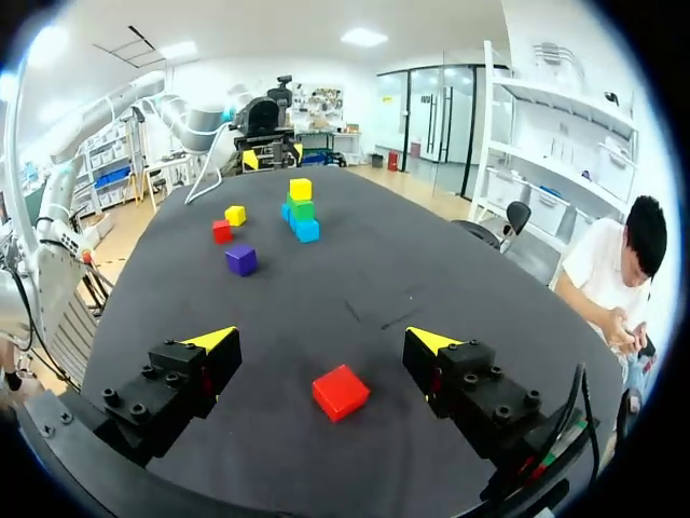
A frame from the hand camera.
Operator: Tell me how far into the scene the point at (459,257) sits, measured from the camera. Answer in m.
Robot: That's 0.343m.
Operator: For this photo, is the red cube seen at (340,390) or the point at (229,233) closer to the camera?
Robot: Should be the red cube seen at (340,390).
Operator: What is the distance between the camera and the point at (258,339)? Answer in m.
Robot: Its depth is about 0.207m.
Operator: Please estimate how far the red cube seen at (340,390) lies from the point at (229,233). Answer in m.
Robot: approx 0.316m
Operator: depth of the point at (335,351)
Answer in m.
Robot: Estimated at 0.200m.
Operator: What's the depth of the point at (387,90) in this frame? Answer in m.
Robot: 4.031m or so.
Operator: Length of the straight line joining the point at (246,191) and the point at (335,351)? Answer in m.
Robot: ~0.550m
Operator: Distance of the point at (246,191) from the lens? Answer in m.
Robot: The camera is 0.613m from the point at (246,191).
